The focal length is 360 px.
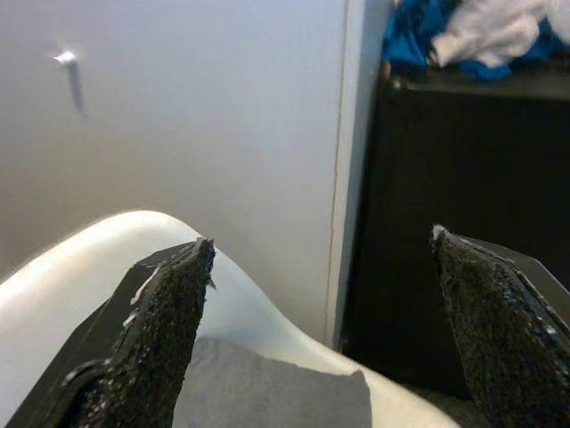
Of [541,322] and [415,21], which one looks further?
[415,21]

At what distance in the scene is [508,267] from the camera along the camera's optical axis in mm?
76

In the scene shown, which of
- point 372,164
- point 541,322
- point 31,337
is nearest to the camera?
point 541,322

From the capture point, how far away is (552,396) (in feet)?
0.20

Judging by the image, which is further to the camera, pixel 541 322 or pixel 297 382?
pixel 297 382

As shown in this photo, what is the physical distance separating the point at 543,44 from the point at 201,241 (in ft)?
1.88

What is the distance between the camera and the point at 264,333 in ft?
1.68

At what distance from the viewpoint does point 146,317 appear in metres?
0.07

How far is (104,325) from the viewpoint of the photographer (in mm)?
67

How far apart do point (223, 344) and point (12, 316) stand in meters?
0.24

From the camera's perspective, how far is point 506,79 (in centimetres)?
45.9

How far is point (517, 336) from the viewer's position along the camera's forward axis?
0.07m

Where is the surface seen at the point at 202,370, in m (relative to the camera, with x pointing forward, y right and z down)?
(0.444, -0.105, 0.191)

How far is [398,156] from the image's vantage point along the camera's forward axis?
523 millimetres

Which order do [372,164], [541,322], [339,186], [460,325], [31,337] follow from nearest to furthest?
[541,322]
[460,325]
[31,337]
[339,186]
[372,164]

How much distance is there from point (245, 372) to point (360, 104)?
0.35 m

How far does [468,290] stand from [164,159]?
17.79 inches

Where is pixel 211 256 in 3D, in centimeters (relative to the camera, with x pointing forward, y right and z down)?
(11.2, -2.4, 1.3)

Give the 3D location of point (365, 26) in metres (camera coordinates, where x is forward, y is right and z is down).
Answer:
(0.323, 0.069, -0.169)

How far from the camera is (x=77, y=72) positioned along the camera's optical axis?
42.5cm

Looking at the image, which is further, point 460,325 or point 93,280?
point 93,280

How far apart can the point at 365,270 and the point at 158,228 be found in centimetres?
43.2
